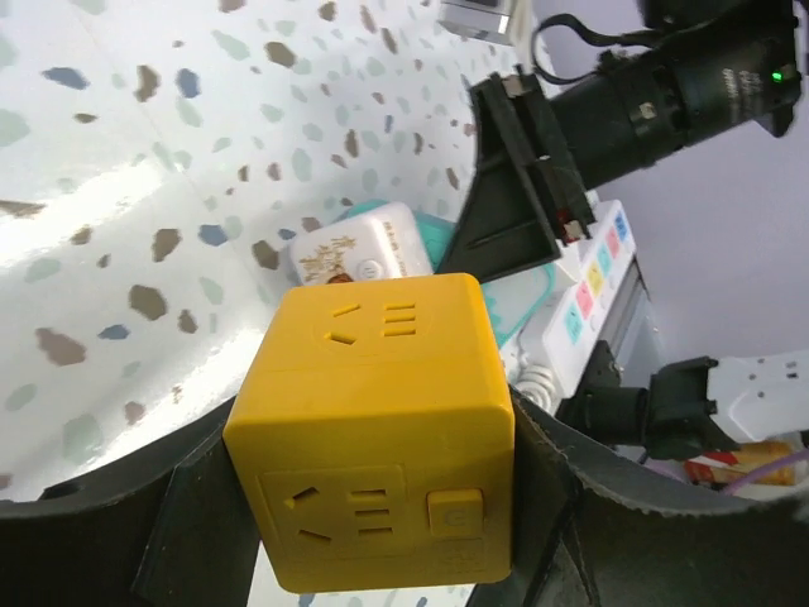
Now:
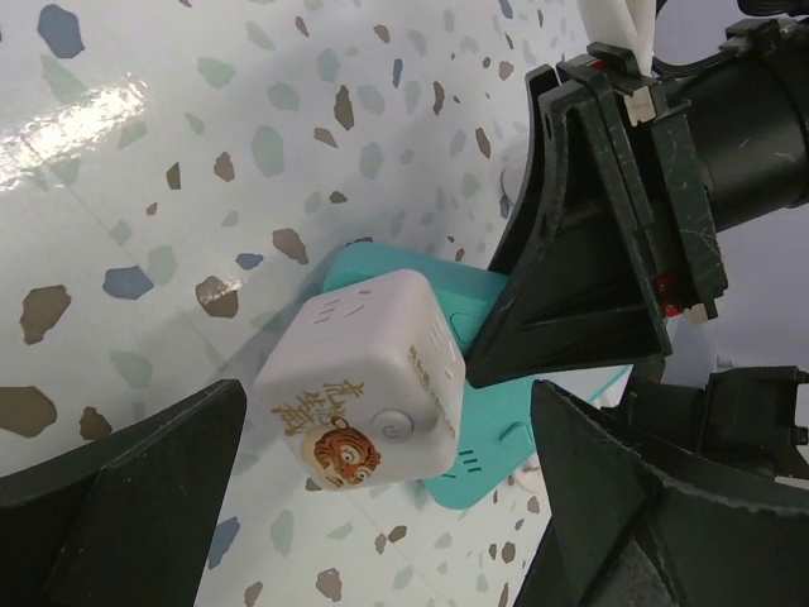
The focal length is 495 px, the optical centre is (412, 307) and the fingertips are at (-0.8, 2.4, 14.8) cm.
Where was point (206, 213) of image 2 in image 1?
[262, 199]
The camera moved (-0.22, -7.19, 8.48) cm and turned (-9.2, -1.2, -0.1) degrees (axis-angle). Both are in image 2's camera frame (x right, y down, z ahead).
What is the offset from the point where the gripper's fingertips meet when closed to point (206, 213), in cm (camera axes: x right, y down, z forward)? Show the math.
In image 1: (262, 199)
Lens distortion: small
Without the rotation = (262, 199) rotated by (9.2, 1.2, 0.1) degrees = (266, 113)
Shift in y = 113 - 213 = -100 px
Pixels from centre = 113 - 307 = -194 px
Depth = (focal length * move down - pixels from centre * move ahead) / shift = (495 * (-7.19) - (-194) * 8.48) / (-100) = (-3559.05 - (-1645.12)) / (-100) = -1913.93 / (-100) = 19.1 cm
Right of the camera = (x - centre x) * depth / focal length = (206 - 412) * 19.1 / 495 = -7.9 cm
Down from the camera = (y - centre y) * depth / focal length = (213 - 307) * 19.1 / 495 = -3.6 cm
Offset = (right, down, depth) - fingertips = (-7.9, -3.6, 19.1) - (-0.8, 2.4, 14.8) = (-7.1, -6.0, 4.3) cm
Between the fingers? no
